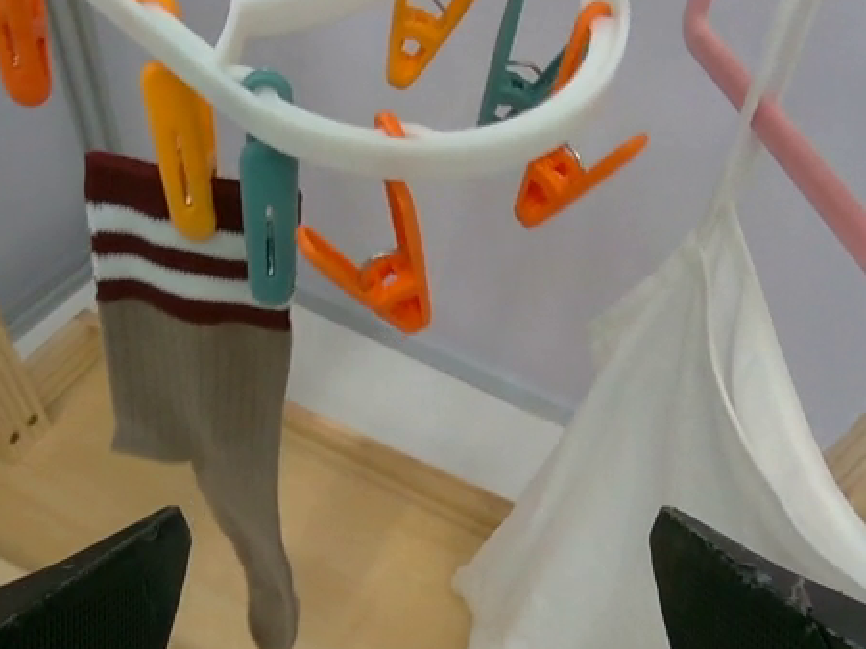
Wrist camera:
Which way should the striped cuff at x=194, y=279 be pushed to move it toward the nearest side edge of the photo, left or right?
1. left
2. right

1.

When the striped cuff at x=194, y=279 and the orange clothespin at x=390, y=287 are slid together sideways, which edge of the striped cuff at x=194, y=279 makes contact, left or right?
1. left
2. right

2.

